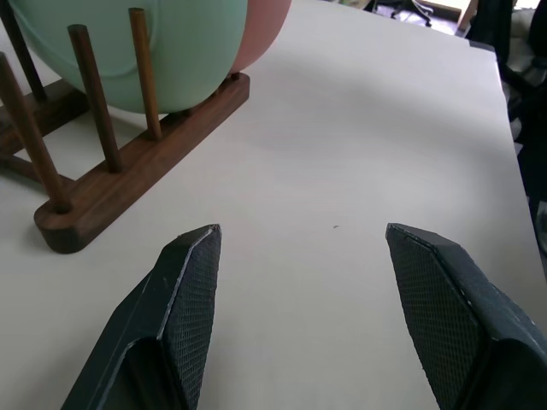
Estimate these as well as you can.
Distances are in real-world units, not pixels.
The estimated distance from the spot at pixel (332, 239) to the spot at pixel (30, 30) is 23.7 cm.
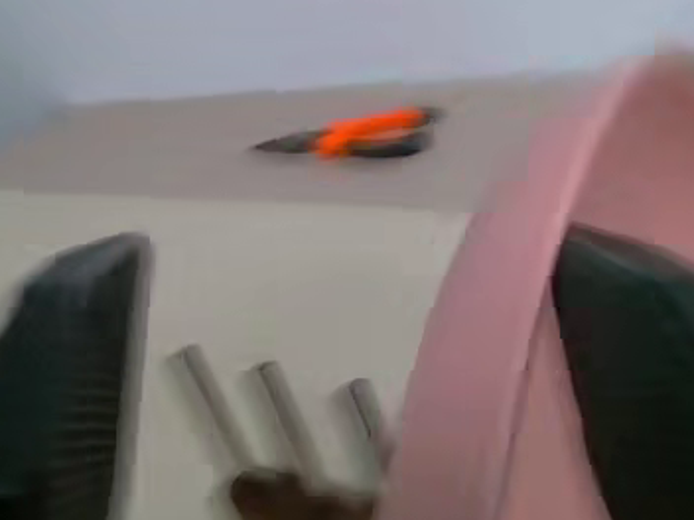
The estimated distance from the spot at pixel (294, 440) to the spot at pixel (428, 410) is 27.6 cm.
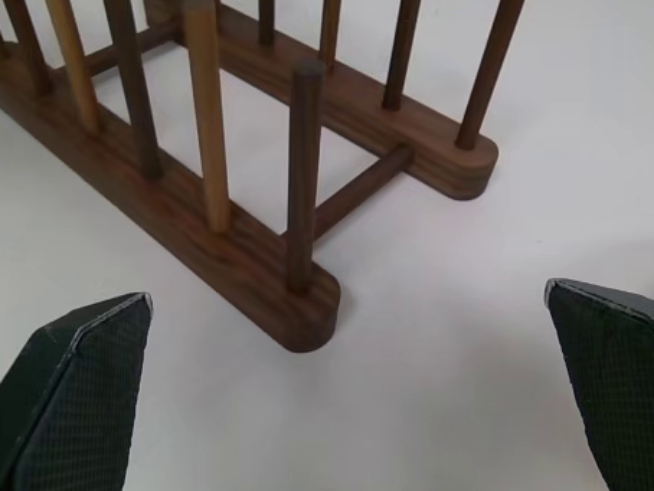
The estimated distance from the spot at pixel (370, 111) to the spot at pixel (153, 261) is 11.5 cm.
